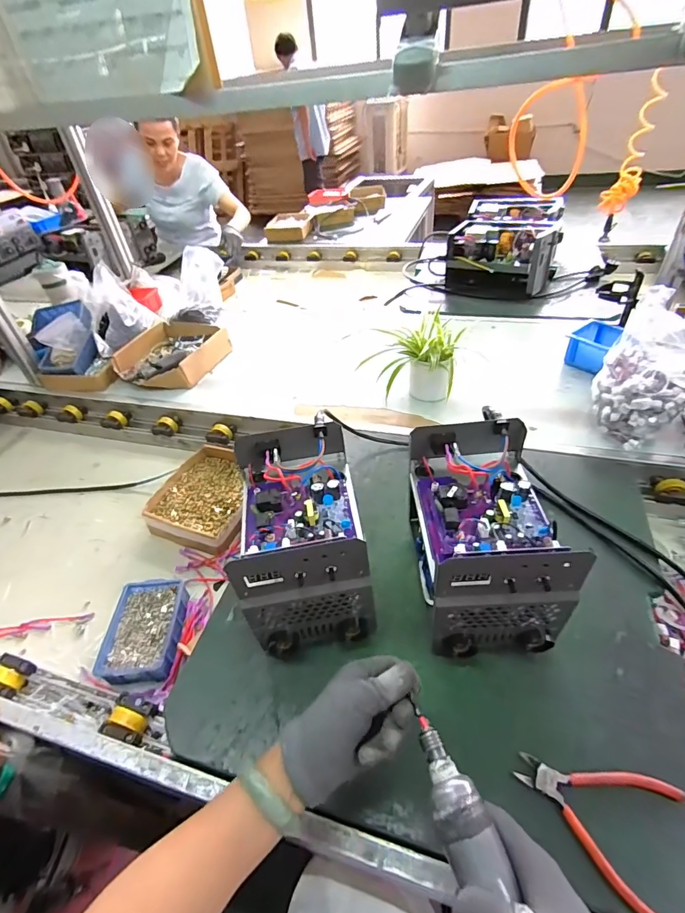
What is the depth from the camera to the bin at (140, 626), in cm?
66.3
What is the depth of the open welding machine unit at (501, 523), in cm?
54.5
